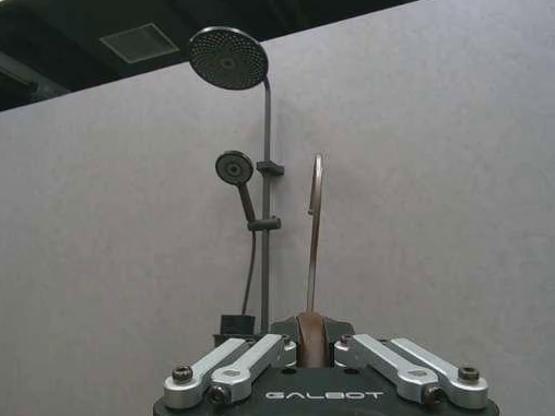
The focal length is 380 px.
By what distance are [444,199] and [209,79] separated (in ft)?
2.547

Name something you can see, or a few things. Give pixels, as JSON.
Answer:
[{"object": "wooden hanger", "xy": [313, 340]}]

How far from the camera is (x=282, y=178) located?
1307 millimetres

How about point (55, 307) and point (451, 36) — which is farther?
point (55, 307)

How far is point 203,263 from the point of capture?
1.354 metres

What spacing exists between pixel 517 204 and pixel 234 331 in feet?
2.917

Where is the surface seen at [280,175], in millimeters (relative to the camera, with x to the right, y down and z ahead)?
(13, -112, 1305)

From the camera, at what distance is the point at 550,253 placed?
95.9cm

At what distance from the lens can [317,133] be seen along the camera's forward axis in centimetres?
129.1

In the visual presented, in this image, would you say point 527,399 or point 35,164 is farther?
point 35,164

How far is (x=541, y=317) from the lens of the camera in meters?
0.931

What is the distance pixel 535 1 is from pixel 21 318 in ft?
7.407

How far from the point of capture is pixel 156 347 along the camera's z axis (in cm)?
136.2

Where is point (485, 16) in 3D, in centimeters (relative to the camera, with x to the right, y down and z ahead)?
(64.7, -59.4, 114.6)

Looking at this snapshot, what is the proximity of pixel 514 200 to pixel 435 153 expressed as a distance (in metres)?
0.255

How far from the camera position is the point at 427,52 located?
1.197m

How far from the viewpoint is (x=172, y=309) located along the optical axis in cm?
136.7

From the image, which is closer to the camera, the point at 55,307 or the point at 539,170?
the point at 539,170
